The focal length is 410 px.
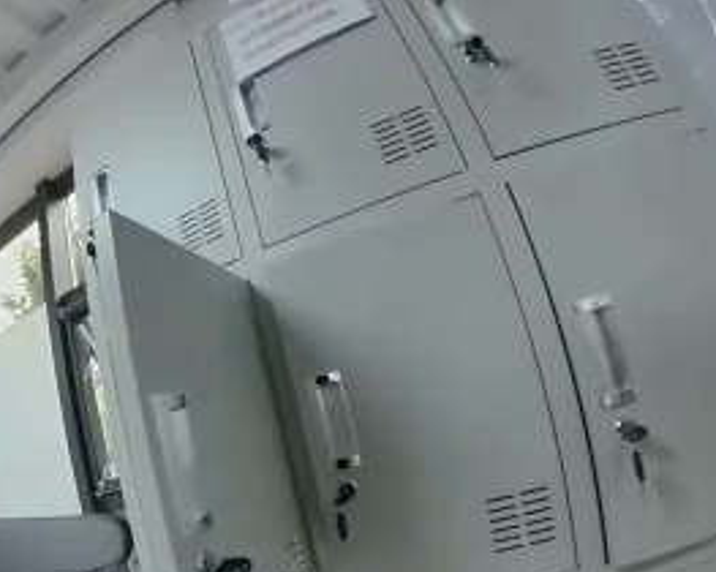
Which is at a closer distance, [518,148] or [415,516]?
[415,516]

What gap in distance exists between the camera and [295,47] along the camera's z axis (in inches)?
22.53

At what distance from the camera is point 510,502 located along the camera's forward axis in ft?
1.278

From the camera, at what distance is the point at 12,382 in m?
1.590

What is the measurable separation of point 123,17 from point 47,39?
0.389 meters

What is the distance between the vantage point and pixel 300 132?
542 millimetres

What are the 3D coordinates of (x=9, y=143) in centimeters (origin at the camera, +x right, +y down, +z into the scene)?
(-147.6, -72.5, 142.1)

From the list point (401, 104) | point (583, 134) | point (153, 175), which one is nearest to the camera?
point (583, 134)

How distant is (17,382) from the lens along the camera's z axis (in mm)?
1580

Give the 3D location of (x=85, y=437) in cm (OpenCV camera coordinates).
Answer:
(-107.5, 57.6, 132.0)

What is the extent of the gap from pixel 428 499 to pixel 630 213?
37.3 cm

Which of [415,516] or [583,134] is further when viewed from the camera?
[583,134]

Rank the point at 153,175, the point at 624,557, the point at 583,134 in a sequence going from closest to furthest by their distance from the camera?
the point at 624,557, the point at 583,134, the point at 153,175

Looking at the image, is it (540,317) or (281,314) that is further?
(281,314)

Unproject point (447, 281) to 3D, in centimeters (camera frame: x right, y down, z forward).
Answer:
(9.7, -0.5, 45.7)

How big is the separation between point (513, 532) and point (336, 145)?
1.600 ft

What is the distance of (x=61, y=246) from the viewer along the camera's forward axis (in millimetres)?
1600

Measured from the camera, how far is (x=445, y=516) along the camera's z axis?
0.399m

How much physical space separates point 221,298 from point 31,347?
1.868m

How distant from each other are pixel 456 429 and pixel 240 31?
64.6 centimetres

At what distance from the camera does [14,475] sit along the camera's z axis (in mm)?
1484

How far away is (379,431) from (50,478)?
74.61 inches

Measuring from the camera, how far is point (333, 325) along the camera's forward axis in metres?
0.474
